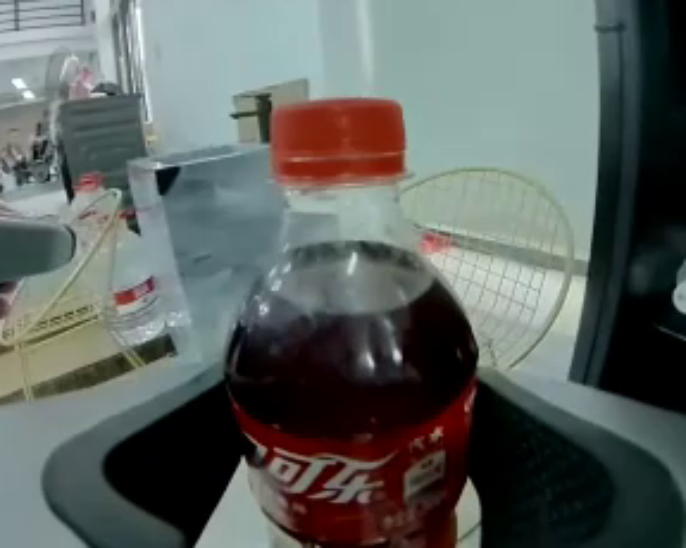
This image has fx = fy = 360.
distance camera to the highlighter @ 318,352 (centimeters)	no highlighter in view
